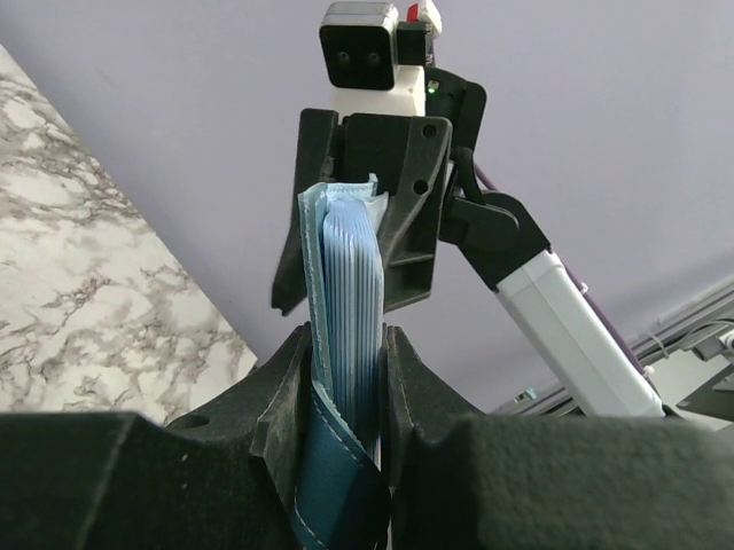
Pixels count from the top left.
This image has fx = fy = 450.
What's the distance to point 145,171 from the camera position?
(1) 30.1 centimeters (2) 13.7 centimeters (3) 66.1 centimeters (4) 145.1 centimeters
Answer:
3
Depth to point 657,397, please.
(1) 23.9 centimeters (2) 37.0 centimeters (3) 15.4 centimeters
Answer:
2
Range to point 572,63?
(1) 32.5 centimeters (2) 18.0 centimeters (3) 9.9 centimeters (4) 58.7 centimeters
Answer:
4
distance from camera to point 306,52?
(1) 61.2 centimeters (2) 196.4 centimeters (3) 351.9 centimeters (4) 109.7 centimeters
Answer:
1
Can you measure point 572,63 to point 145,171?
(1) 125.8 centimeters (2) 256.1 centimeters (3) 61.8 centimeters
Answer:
3
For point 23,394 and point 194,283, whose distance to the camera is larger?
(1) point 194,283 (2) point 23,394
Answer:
1
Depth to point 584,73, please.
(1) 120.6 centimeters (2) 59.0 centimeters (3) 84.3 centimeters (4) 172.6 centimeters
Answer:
2
